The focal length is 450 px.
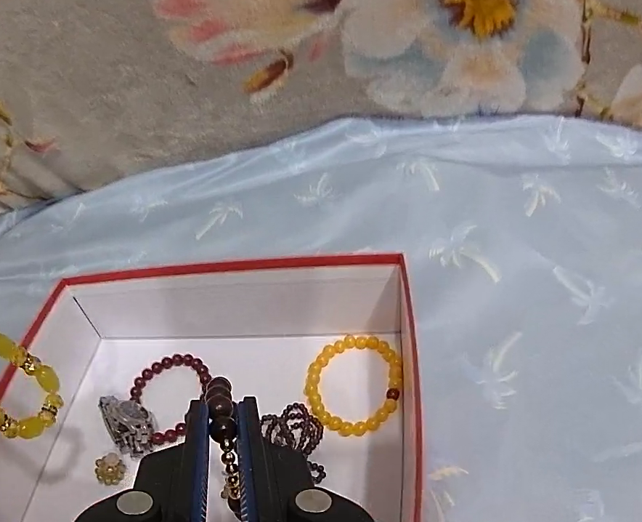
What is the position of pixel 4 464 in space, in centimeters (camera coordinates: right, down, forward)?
(-18.0, 11.8, 19.4)

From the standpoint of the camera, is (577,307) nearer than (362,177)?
Yes

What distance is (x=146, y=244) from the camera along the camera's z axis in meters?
0.369

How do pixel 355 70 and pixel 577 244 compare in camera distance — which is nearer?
pixel 577 244

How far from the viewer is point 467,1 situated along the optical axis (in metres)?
0.310

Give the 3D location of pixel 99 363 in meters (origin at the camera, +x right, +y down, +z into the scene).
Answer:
(-0.160, 0.074, 0.294)

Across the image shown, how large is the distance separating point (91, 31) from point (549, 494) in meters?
0.468

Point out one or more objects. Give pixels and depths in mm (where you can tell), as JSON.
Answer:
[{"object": "watch", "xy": [127, 422], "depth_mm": 232}, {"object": "dark red bracelet", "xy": [166, 389]}, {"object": "box", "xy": [409, 339], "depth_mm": 207}, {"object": "small gold charm", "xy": [111, 467], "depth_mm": 222}, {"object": "orange bracelet", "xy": [353, 389]}, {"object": "dark brown bead bracelet", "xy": [221, 397]}]

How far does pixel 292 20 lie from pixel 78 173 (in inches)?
11.35

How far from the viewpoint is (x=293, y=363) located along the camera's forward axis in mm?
275

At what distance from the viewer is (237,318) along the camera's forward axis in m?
0.286

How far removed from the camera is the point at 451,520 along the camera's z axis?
0.189 meters

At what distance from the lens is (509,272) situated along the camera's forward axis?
0.961ft

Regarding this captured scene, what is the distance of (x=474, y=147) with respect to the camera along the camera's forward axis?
384 millimetres

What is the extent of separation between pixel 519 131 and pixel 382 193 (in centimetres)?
16.5

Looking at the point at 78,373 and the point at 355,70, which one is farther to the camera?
the point at 355,70

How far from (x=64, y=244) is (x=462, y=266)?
360mm

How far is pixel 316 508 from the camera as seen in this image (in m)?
0.067
